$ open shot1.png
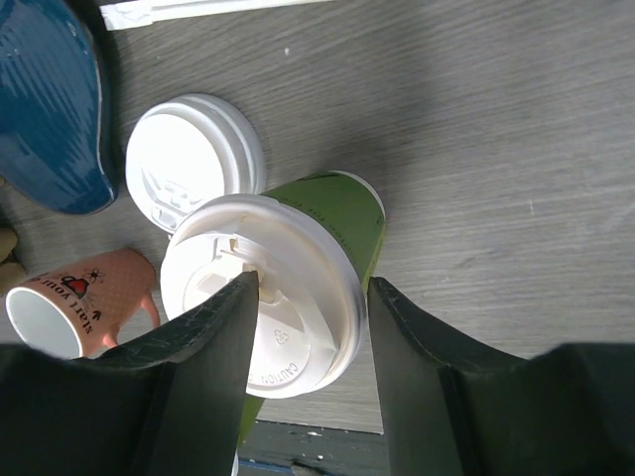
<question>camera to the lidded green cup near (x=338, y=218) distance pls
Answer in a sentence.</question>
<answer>The lidded green cup near (x=338, y=218) appears at a camera distance of 0.16 m.</answer>
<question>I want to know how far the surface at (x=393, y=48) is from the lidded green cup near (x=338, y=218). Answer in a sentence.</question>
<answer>The Euclidean distance from the surface at (x=393, y=48) to the lidded green cup near (x=338, y=218) measures 0.10 m.</answer>
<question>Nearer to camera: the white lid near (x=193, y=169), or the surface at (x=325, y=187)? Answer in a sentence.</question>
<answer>Between the white lid near (x=193, y=169) and the surface at (x=325, y=187), the one closer to the camera is the surface at (x=325, y=187).</answer>
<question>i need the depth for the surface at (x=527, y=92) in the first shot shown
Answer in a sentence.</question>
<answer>The camera sees the surface at (x=527, y=92) in the first shot shown at a depth of 0.19 m.</answer>
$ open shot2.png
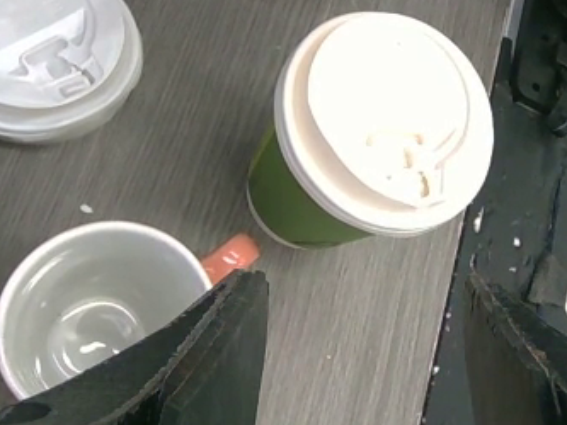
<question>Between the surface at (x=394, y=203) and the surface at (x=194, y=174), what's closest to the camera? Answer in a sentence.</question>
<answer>In the depth comparison of the surface at (x=394, y=203) and the surface at (x=194, y=174), the closer one is the surface at (x=394, y=203).</answer>
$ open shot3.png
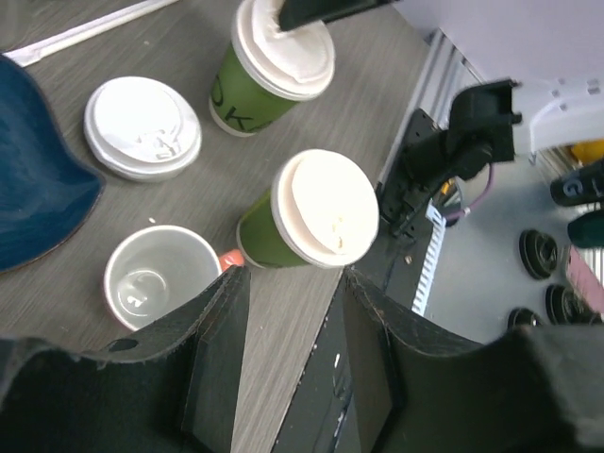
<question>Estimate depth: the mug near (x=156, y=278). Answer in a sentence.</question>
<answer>The camera is separated from the mug near (x=156, y=278) by 0.30 m.</answer>
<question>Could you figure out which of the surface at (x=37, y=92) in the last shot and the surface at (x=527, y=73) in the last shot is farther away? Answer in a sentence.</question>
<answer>Of the surface at (x=37, y=92) in the last shot and the surface at (x=527, y=73) in the last shot, the camera is farther from the surface at (x=527, y=73) in the last shot.</answer>
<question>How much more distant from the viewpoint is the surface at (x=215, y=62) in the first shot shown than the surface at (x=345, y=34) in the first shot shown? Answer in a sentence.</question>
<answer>The front-to-back separation from the surface at (x=345, y=34) in the first shot shown back to the surface at (x=215, y=62) in the first shot shown is 0.03 m.</answer>
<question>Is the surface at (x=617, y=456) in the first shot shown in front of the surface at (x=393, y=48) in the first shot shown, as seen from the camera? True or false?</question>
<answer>True</answer>
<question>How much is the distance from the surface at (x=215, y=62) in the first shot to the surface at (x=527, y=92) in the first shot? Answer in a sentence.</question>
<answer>The estimated distance from the surface at (x=527, y=92) in the first shot to the surface at (x=215, y=62) in the first shot is 0.18 m.</answer>
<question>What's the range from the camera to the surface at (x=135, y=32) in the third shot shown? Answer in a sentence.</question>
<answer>Along the camera's viewing axis, the surface at (x=135, y=32) in the third shot shown is 0.34 m out.</answer>
